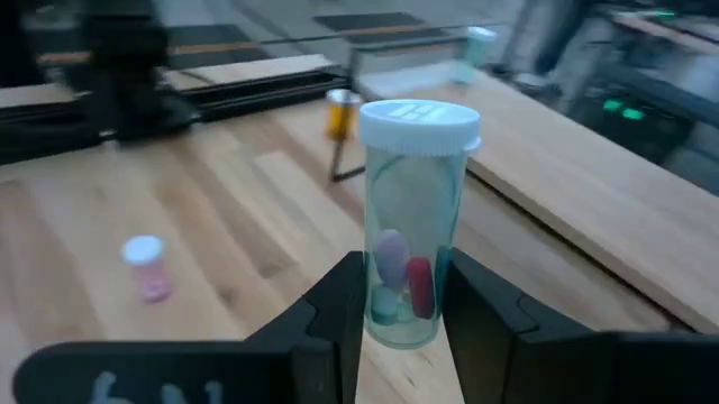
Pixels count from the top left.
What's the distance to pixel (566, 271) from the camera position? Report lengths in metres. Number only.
0.461
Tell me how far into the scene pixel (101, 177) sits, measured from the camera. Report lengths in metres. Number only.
0.413
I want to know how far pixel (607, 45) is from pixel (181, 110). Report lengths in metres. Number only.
3.055
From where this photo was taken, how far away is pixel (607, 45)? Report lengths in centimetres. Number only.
258.3
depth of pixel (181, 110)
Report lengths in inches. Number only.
19.7
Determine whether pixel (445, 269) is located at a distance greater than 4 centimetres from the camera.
yes
